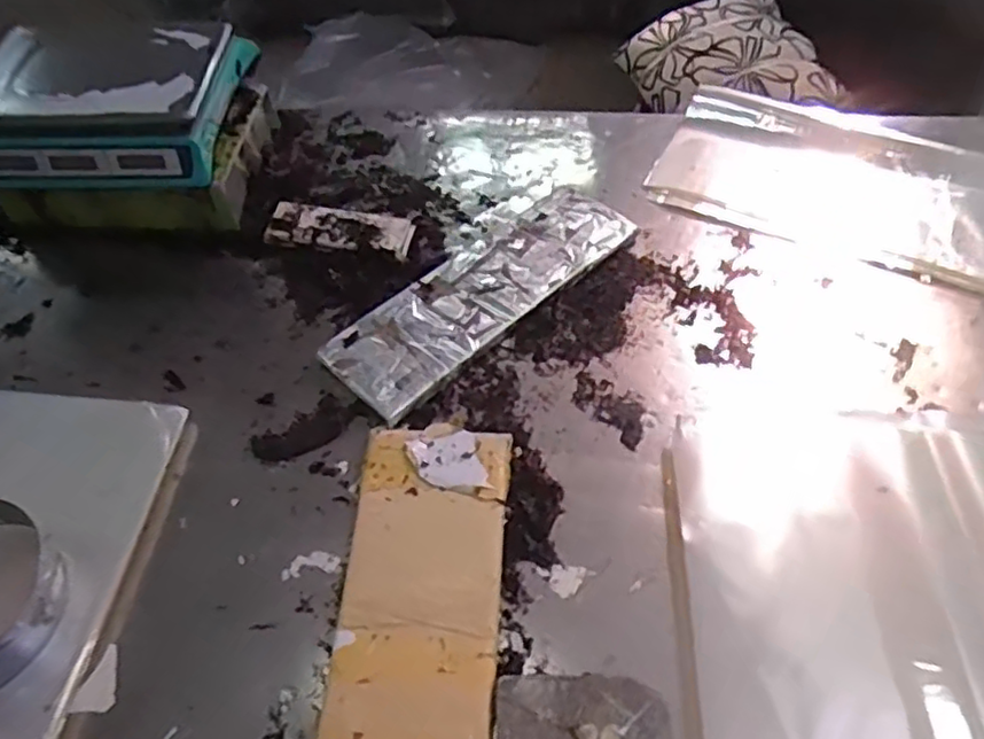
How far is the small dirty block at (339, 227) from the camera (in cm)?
101.2
